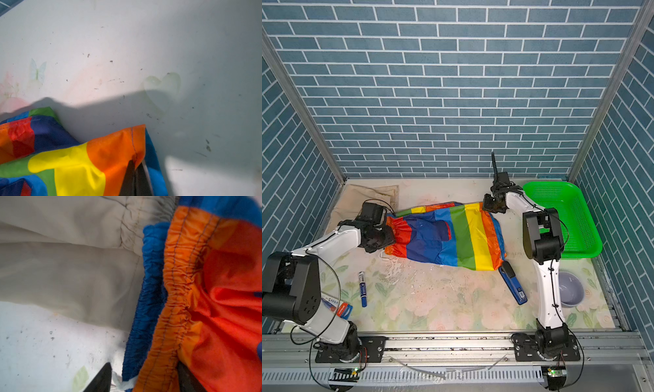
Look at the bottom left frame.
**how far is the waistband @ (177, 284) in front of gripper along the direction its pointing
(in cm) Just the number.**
2.1

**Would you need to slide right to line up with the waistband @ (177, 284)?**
yes

